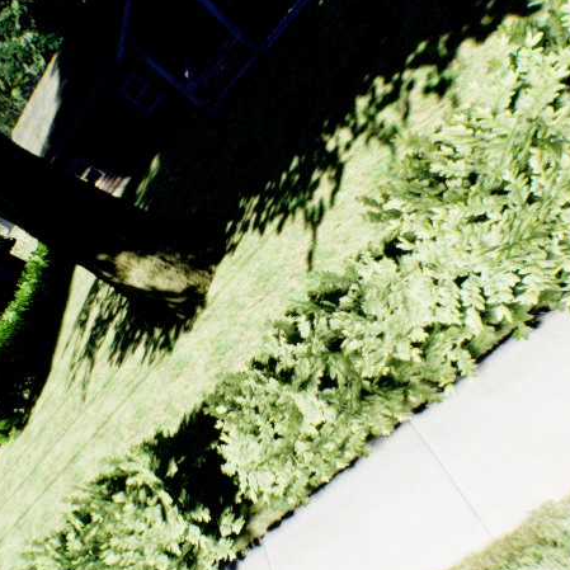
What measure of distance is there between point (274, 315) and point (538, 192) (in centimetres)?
400

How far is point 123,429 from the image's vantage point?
332 inches

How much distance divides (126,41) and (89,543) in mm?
13575

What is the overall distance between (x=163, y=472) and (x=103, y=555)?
3.91ft

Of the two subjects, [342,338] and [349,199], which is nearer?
[342,338]

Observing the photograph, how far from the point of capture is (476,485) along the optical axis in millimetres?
3573

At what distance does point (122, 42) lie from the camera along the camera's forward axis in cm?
1194

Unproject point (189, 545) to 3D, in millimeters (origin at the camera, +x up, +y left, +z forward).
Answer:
(-3134, 1167, 4824)

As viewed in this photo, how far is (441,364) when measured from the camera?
13.3 ft

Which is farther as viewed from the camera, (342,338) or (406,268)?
(342,338)

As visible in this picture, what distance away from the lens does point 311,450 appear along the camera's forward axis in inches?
171

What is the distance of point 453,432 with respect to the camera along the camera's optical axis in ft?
12.7

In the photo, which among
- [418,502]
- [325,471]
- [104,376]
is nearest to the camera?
[418,502]

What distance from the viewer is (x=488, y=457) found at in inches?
142

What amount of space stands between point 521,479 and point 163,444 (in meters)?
4.26

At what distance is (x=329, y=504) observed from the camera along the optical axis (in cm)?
436

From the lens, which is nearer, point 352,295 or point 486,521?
point 486,521

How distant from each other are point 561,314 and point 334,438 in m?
2.36

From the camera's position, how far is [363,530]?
4007 mm

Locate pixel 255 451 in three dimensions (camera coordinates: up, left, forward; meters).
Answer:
(-1.83, 0.34, 4.48)

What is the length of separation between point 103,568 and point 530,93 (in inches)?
255

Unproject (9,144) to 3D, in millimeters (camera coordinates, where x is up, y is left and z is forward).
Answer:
(2436, 4763, 6465)

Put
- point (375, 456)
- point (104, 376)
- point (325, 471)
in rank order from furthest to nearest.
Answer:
point (104, 376)
point (325, 471)
point (375, 456)
